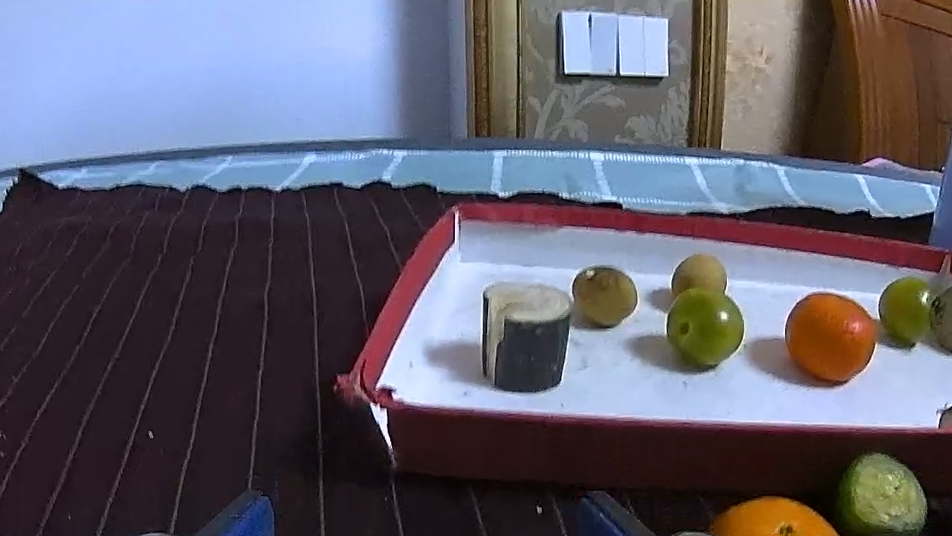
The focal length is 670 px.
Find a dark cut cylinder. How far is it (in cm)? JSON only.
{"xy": [524, 318], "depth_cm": 24.7}
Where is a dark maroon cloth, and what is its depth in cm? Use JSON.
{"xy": [126, 358], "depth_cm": 29.7}
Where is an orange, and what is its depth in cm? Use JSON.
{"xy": [828, 330], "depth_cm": 24.7}
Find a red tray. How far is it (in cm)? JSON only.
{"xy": [773, 435], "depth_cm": 18.4}
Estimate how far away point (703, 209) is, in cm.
48.5
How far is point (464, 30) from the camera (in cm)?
83.5
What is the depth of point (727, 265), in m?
0.348
